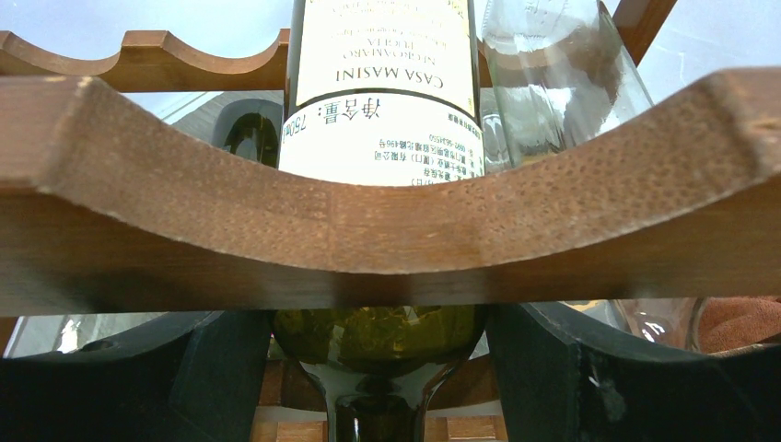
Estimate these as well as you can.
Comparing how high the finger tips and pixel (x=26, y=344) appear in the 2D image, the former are higher.
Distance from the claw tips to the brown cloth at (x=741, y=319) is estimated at 265 mm.
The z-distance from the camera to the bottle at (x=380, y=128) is 110 mm.
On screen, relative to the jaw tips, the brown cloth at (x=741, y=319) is lower.
